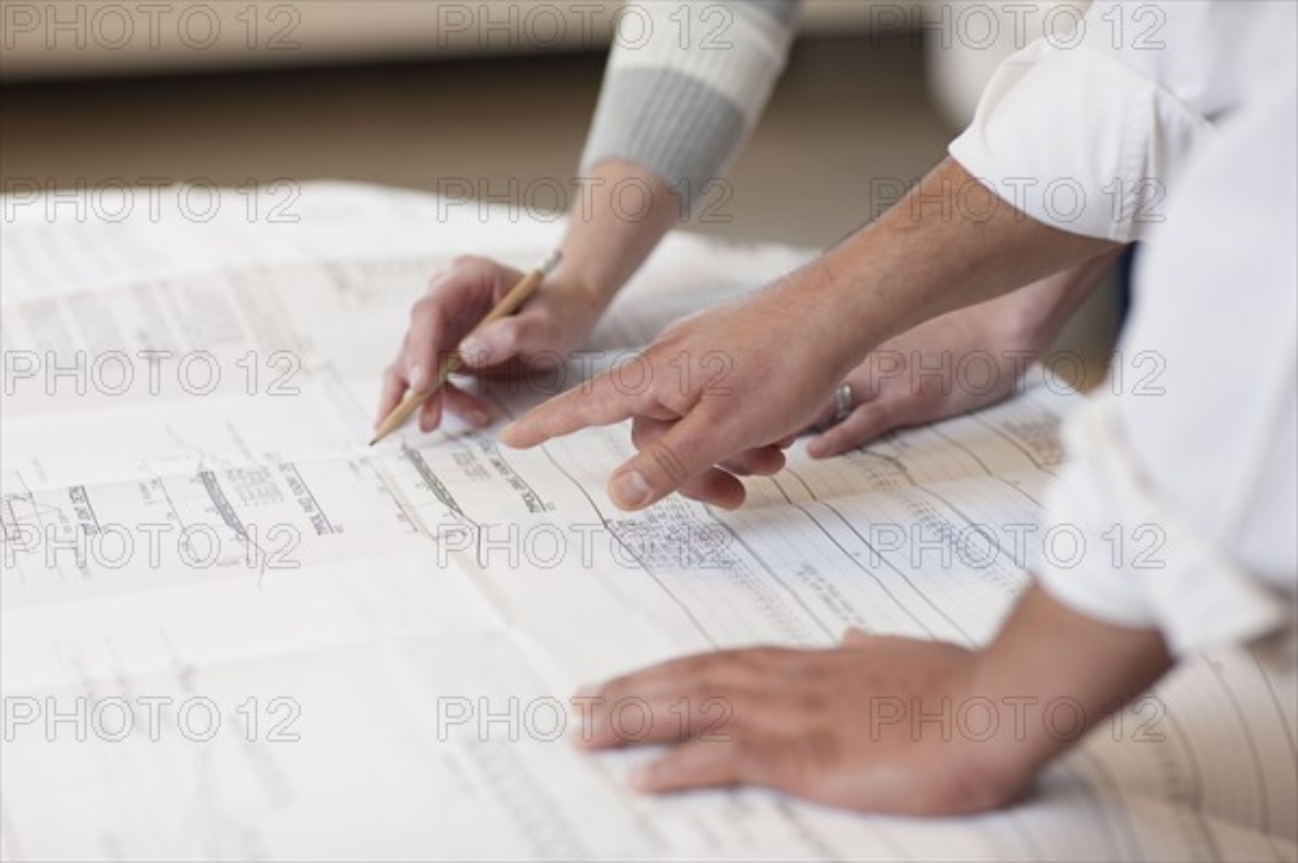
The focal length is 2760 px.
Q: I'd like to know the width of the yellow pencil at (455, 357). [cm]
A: 0.8 centimeters
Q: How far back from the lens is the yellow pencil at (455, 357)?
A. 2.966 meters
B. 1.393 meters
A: B
